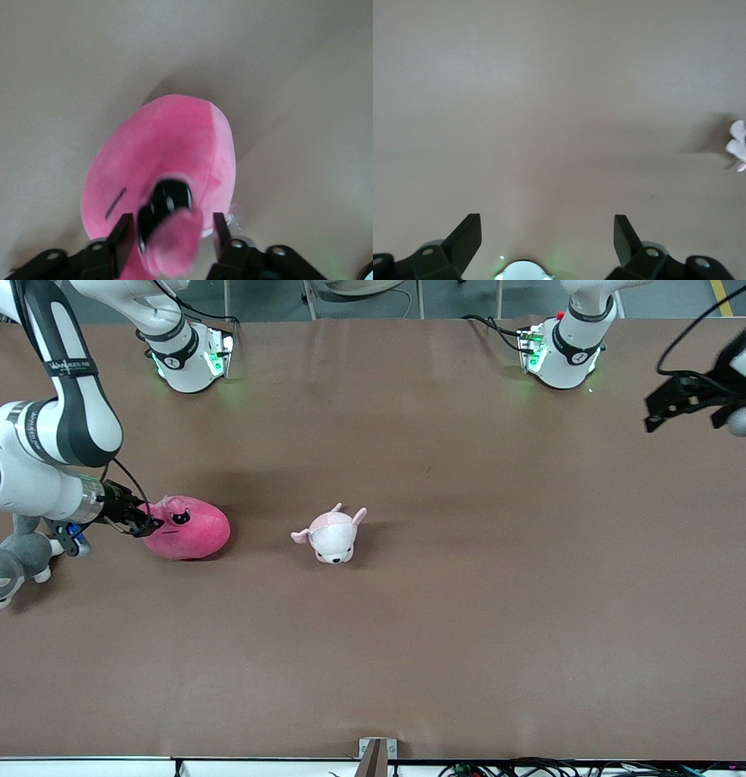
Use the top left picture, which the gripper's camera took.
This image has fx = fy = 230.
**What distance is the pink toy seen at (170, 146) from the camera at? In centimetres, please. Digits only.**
17.5

